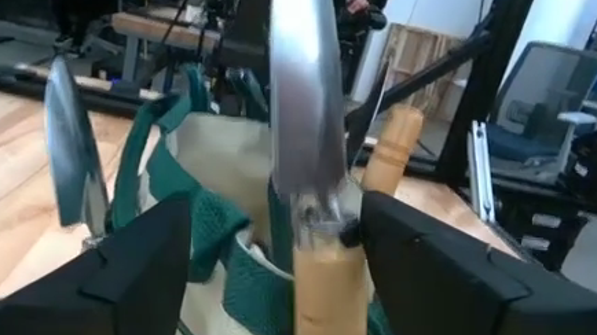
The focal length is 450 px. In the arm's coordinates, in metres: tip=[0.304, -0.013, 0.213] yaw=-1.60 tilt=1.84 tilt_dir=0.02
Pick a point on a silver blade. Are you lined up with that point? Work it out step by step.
Silver blade: pixel (304, 43)
Going straight down, the gripper lands at: (279, 215)
Gap right in the picture ~ -0.003 m
Gap up in the picture ~ -0.005 m, ignoring height (the point only appears above the landing spot because of the viewpoint)
Picture right, in the arm's axes = (cos(yaw), sin(yaw)) = (cos(-1.60), sin(-1.60)) = (-0.029, -1.000)
Picture up, in the arm's axes = (-sin(yaw), cos(yaw)) = (1.000, -0.029)
Move = gap right * picture right + gap up * picture up = -0.003 * (-0.029, -1.000) + (-0.005) * (1.000, -0.029) = (-0.005, 0.003) m
Target = tip + move = (0.304, -0.013) + (-0.005, 0.003) = (0.299, -0.010) m
Distance to move = sqrt((-0.005)**2 + 0.003**2) = 0.006 m
Lined up (within 0.02 m)? 0.006 < 0.02, so yes
